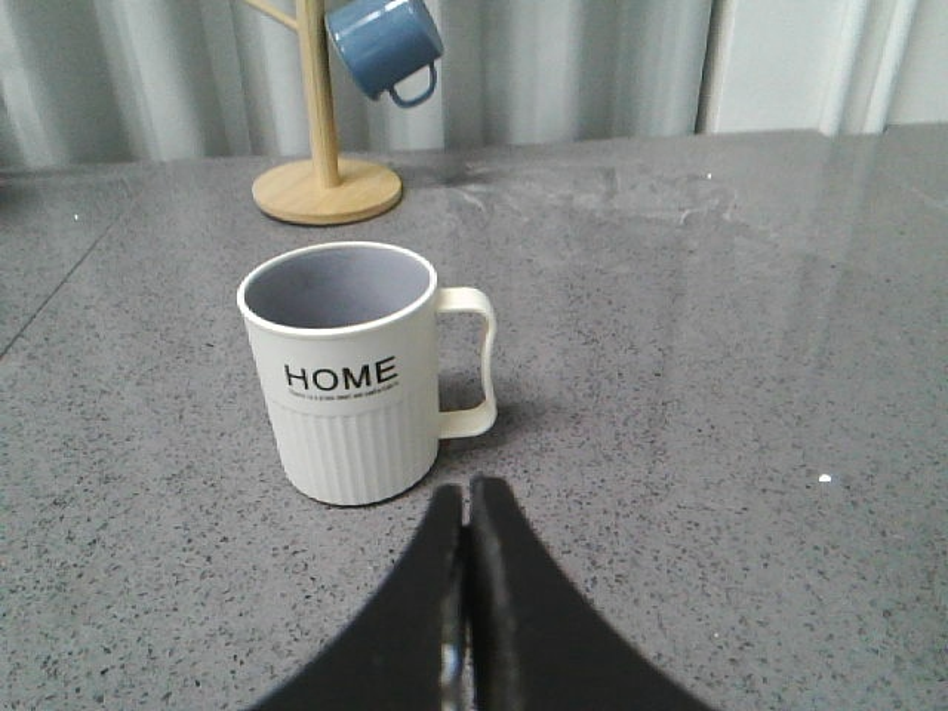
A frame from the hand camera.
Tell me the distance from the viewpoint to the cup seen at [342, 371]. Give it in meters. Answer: Approximately 0.288 m.
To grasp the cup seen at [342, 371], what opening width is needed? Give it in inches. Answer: Approximately 4.1 in.
